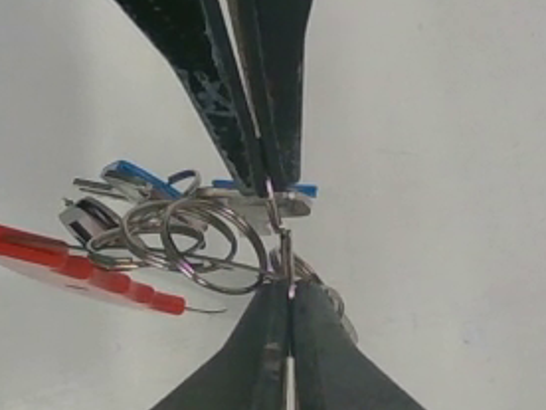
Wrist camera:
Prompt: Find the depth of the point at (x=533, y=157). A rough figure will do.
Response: It's about 48 centimetres away.

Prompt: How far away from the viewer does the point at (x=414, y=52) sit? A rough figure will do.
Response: Maybe 45 centimetres.

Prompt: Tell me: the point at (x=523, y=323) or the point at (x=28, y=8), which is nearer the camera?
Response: Going with the point at (x=28, y=8).

